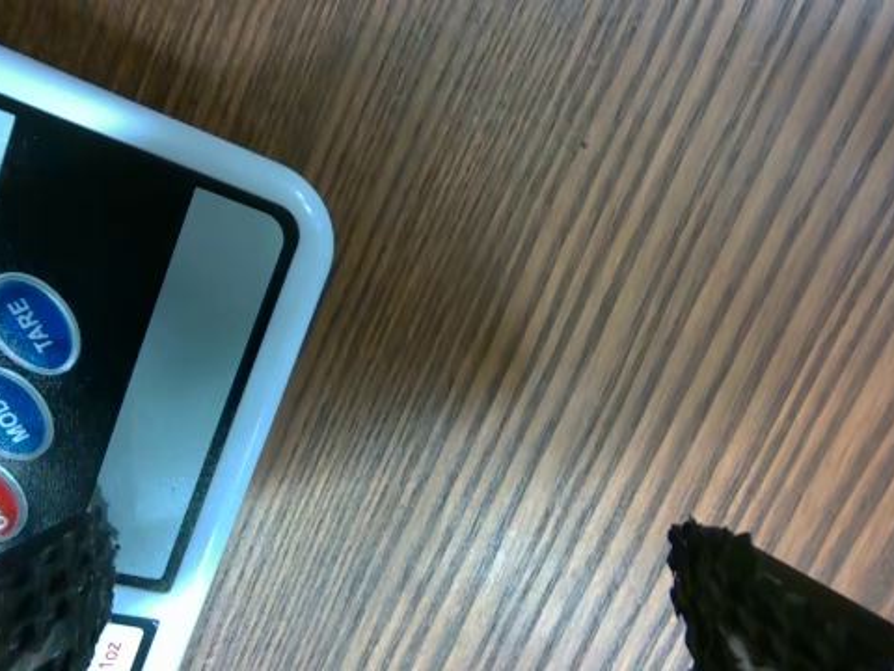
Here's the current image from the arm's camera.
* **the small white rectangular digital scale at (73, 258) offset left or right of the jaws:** 5 cm to the left
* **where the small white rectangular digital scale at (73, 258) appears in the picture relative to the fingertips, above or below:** above
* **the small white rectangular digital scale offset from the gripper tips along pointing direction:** 1 cm
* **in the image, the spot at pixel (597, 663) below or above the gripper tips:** below
